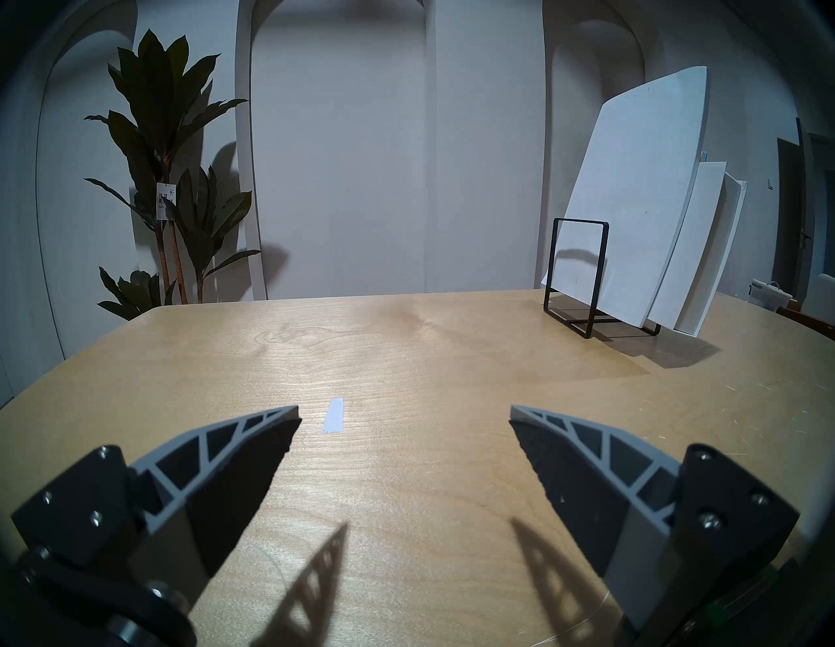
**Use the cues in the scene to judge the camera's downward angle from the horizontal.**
20°

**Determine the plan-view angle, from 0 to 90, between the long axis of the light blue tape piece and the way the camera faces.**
12°

